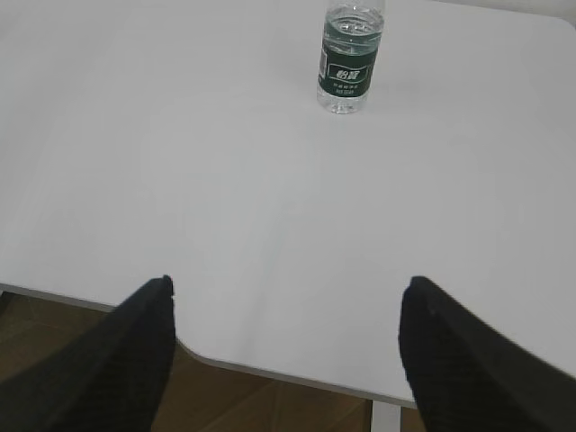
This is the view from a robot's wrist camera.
How far does point [438, 366] lie from the point of view of this shot?
A) 46 millimeters B) 96 millimeters
B)
What's the distance to point [157, 72] from the camera position?
A) 541 millimeters B) 307 millimeters
A)
What's the camera-distance offset of point [222, 125] beyond point [562, 288]?
A) 20 millimeters B) 104 millimeters C) 60 millimeters D) 34 millimeters
B)
For this image, determine the depth of point [471, 97].
A) 1584 millimeters B) 929 millimeters C) 545 millimeters
C)
In this picture, how far from the camera is point [403, 181]?
A) 123 millimeters B) 237 millimeters C) 456 millimeters
C)
Tell me how far into the scene point [114, 148] sits, measured from the camera.
A) 460 millimeters B) 149 millimeters C) 262 millimeters D) 809 millimeters
A)
